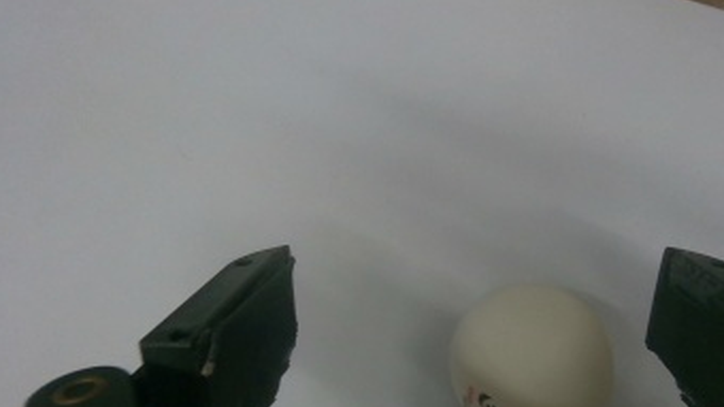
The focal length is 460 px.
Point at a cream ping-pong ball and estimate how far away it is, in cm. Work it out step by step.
Location: (531, 350)
Opposite edges: (450, 366), (612, 366)
Apparent size = 612 − 450 = 162 px
True size ≈ 3.7 cm
Depth = focal length × true size / apparent size = 460 × 3.7 / 162 = 10.5 cm
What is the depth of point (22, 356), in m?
0.151
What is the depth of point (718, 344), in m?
0.074
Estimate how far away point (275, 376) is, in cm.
8.6
